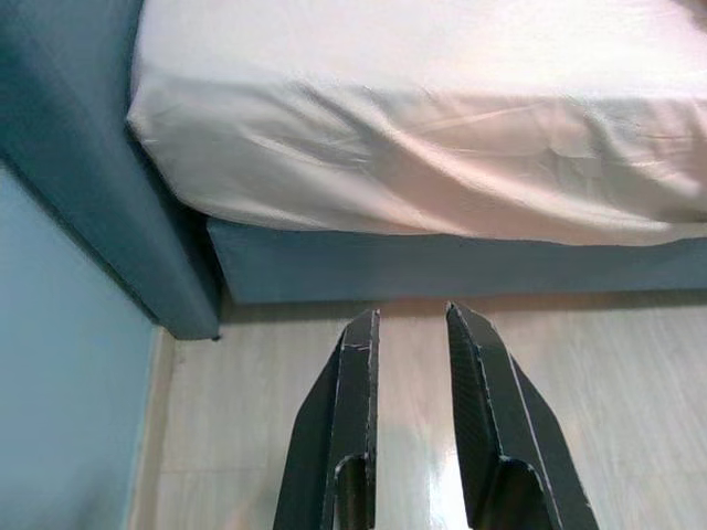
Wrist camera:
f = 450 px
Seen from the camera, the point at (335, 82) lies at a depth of 37.1 centimeters.
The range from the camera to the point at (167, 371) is 71.3 centimeters.
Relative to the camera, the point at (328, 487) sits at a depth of 6.4 centimeters.
